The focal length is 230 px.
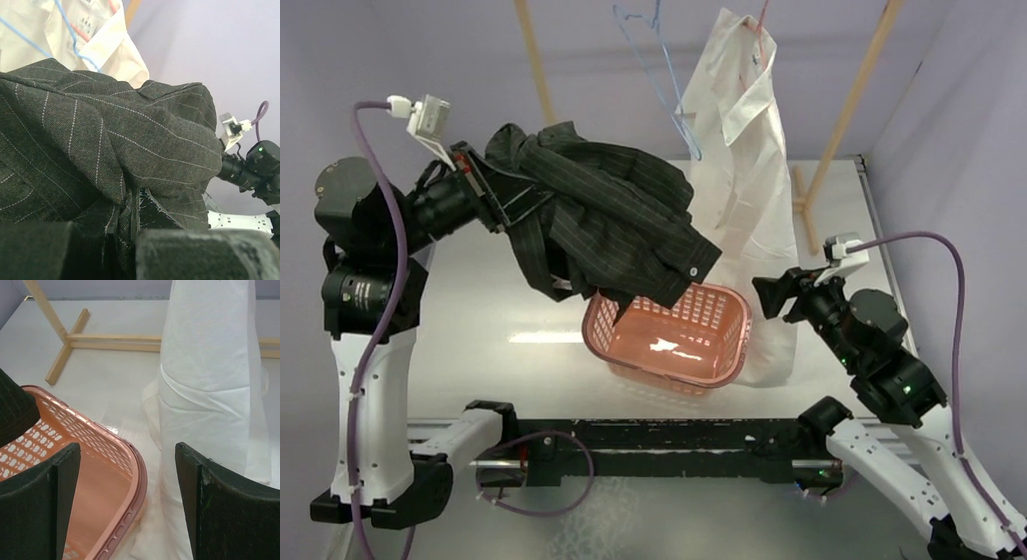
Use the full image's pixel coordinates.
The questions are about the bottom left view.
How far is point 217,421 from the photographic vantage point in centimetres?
19.8

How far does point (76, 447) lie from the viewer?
0.439 feet

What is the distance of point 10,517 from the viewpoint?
6.1cm

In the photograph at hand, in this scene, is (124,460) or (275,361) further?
(275,361)

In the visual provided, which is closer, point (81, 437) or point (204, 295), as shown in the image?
point (204, 295)

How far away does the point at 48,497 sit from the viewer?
0.294 feet

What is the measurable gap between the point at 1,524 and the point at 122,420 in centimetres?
44.5

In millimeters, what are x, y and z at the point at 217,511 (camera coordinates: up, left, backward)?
(-32, -27, -81)

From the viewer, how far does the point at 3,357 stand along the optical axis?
2.334 ft

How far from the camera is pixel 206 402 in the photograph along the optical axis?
0.191 meters

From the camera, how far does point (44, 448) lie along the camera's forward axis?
0.465 m

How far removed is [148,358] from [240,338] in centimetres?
40.8

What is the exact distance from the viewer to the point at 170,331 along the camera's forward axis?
0.179 meters

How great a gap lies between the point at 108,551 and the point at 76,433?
10.16 inches

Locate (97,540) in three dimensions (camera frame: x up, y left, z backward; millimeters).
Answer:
(-210, 75, -390)

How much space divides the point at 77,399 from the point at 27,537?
509mm

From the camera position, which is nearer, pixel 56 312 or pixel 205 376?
pixel 205 376

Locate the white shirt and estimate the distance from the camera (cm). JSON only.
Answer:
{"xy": [213, 385], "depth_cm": 18.3}
